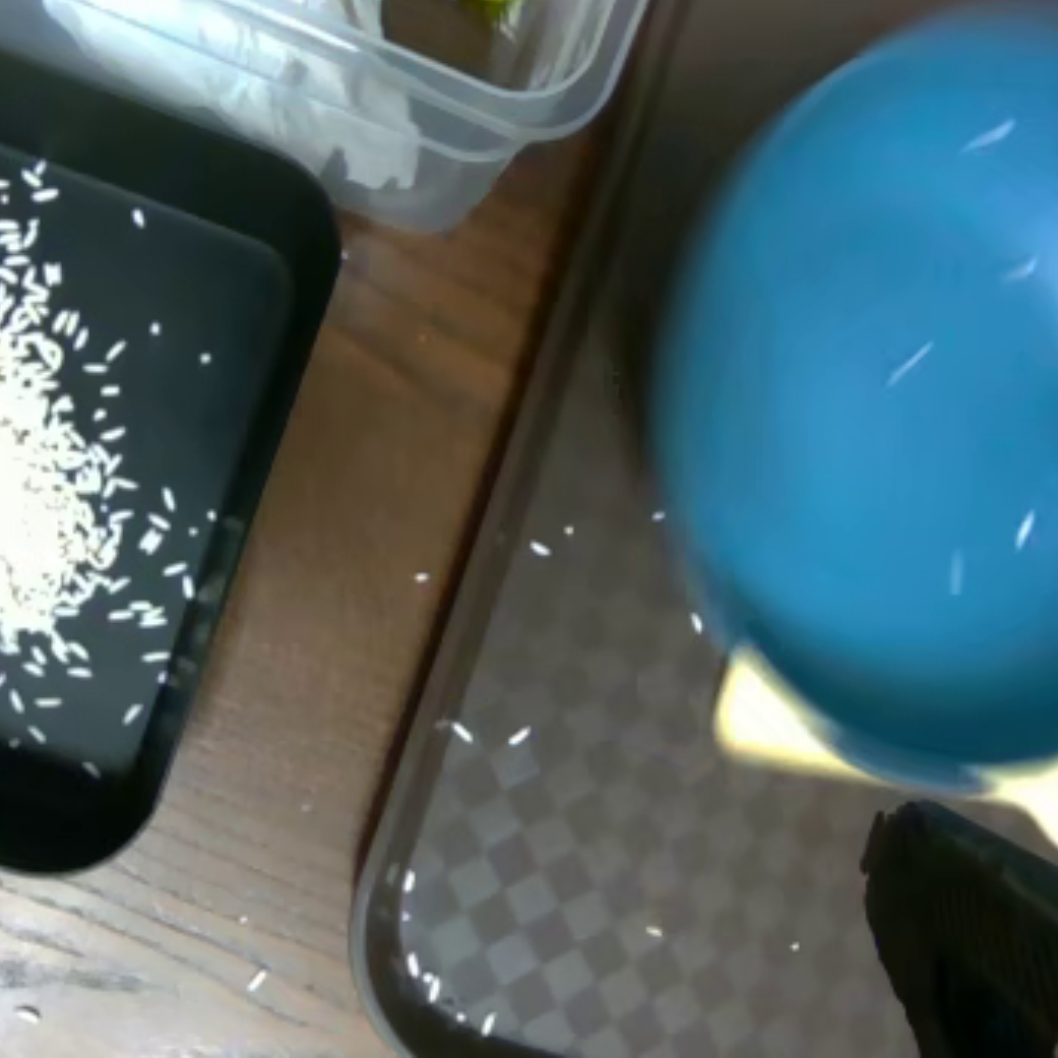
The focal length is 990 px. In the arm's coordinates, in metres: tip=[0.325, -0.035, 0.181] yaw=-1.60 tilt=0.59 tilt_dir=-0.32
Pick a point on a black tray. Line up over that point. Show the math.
Black tray: at (221, 269)
Spot straight below the gripper: (267, 699)
Offset right in the picture ≈ -0.017 m
Offset up in the picture ≈ 0.123 m
Picture right, in the arm's axes = (cos(yaw), sin(yaw)) = (cos(-1.60), sin(-1.60)) = (-0.029, -1.000)
Picture up, in the arm's axes = (-sin(yaw), cos(yaw)) = (1.000, -0.029)
Move = offset right × picture right + offset up × picture up = -0.017 × (-0.029, -1.000) + 0.123 × (1.000, -0.029) = (0.123, 0.013) m
New position = tip + move = (0.325, -0.035) + (0.123, 0.013) = (0.448, -0.022) m
Distance to move = √(0.123² + 0.013²) = 0.124 m
Lined up to begin with (within 0.02 m)? 0.124 ≥ 0.02, so no
